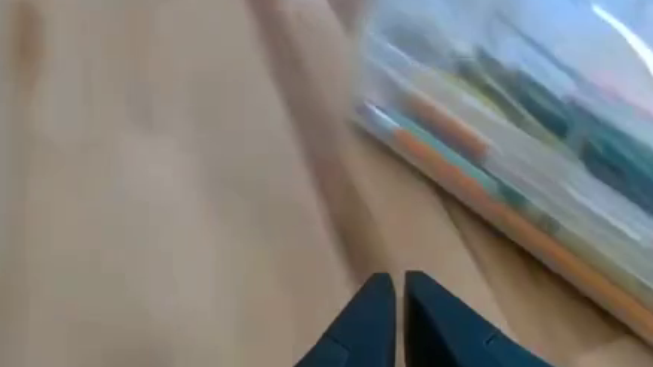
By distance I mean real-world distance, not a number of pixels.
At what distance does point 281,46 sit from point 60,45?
9.1cm

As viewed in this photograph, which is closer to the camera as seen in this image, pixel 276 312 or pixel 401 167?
pixel 276 312

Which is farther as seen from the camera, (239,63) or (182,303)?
(239,63)

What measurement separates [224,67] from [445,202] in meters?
0.109

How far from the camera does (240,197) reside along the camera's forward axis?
0.165 metres

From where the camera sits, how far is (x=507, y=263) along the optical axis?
161mm

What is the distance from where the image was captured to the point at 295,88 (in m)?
0.208

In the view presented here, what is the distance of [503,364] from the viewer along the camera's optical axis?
0.202 ft

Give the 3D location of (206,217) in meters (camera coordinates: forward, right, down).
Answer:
(0.158, -0.038, 0.011)

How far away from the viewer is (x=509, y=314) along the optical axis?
14.8 cm

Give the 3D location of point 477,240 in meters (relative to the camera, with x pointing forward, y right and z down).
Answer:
(0.166, 0.053, 0.020)

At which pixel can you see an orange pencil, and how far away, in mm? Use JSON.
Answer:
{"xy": [518, 230], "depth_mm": 160}

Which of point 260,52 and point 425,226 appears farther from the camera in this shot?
point 260,52

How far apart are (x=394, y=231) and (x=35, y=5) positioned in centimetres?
18.7

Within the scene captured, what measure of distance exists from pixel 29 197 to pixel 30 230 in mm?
13

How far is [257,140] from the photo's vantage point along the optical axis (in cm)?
18.4

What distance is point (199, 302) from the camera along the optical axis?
138mm

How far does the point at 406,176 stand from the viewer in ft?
0.597
